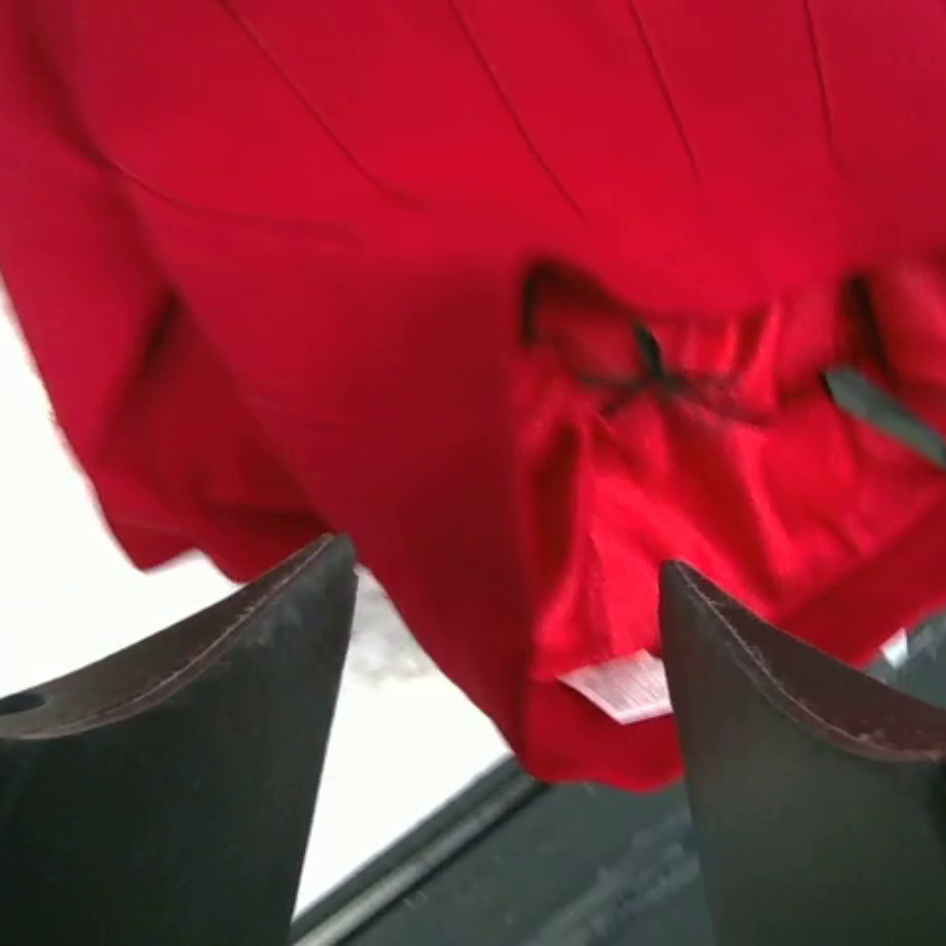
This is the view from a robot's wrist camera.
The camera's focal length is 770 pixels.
- Would the test x < width / 2 evaluate to true for the white label at [629, 684]?
- no
- Is the pixel column number of the white label at [629, 684] lower than that of the image's centre column?
- no
